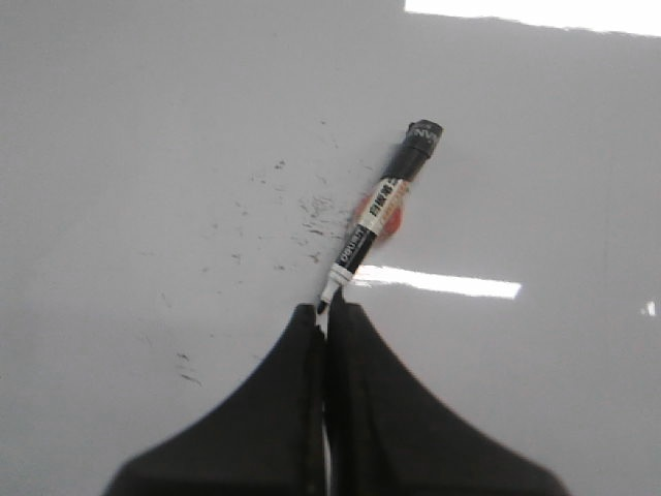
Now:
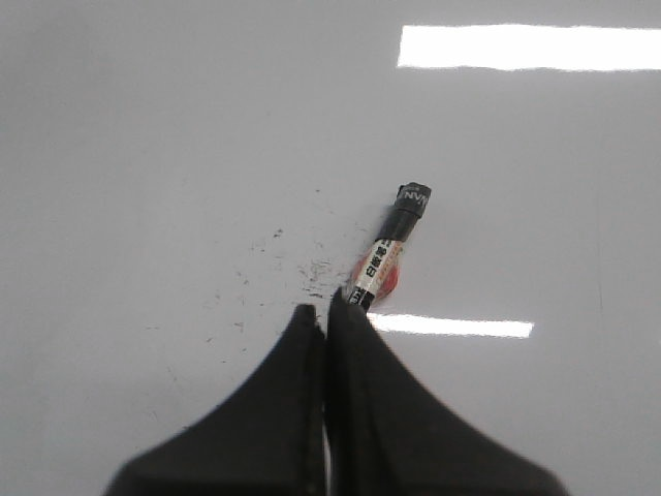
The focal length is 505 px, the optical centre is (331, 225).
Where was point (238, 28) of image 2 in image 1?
out of view
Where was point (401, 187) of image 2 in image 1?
[411, 124]
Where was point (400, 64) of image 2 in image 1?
out of view
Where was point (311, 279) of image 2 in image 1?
[312, 215]
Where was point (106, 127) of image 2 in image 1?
[101, 40]
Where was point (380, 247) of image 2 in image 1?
[386, 185]
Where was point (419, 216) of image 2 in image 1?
[429, 155]
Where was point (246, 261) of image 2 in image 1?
[245, 193]
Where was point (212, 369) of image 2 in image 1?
[207, 299]
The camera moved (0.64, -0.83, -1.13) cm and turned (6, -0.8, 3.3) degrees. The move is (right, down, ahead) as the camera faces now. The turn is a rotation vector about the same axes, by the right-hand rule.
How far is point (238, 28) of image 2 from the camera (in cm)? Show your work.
In image 1: out of view, so can't triangulate
Estimated depth ~ 39.0 cm
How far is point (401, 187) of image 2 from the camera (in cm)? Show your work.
In image 1: (411, 124)
Lens distortion: small
Corrected for the turn = (411, 124) rotated by (-6, 0.8, -3.3) degrees = (413, 173)
Shift in y = 173 - 187 = -14 px
Pixels from centre = 173 - 225 = -52 px
Depth = (focal length * move down - pixels from centre * move ahead) / shift = (505 * (-0.83) - (-52) * (-1.13)) / (-14) = (-419.15 - 58.76) / (-14) = -477.91 / (-14) = 34.1 cm
